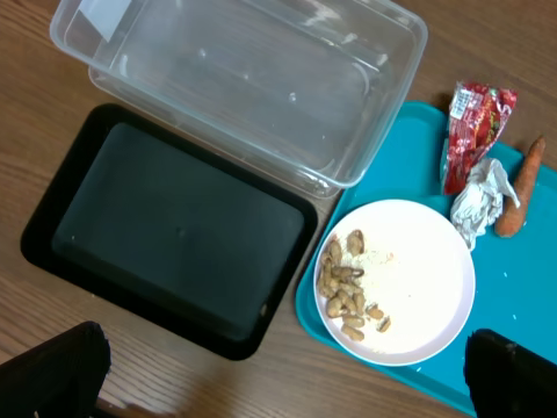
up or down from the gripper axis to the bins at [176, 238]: down
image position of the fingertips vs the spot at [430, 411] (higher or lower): higher
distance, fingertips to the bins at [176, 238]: 0.356 meters
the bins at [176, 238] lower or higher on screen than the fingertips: higher
